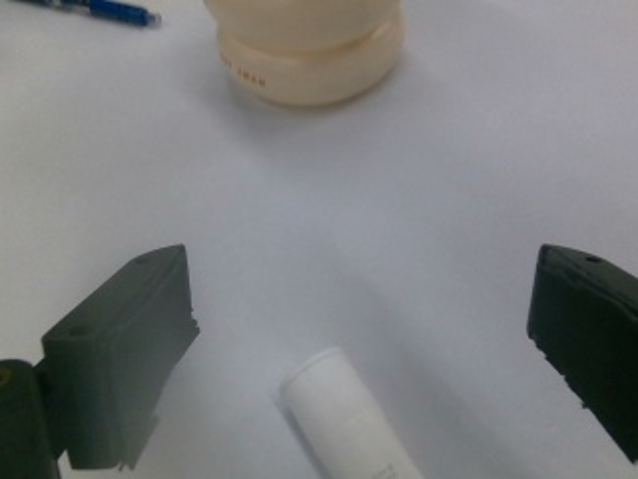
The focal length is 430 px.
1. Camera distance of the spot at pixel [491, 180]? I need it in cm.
Maybe 19.5 cm.
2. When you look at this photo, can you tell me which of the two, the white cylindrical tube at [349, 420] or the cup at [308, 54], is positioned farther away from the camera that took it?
The cup lies farther out.
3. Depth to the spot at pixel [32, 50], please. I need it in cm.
28.1 cm or so.
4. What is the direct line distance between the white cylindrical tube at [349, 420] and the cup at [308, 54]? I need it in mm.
Roughly 158 mm in a straight line.
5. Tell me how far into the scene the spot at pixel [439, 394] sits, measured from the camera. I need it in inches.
The camera is 5.8 in from the spot at pixel [439, 394].
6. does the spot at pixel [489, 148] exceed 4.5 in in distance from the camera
Yep
